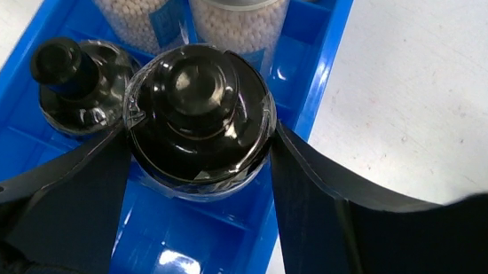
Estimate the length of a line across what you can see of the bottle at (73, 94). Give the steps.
True span: about 5.2 cm
Endpoints: (60, 132), (92, 40)
Span in pixels = sqrt((92 - 60)^2 + (132 - 40)^2) = 97 px
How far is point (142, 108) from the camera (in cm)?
12.9
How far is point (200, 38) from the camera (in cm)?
22.1
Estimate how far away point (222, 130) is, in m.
0.122
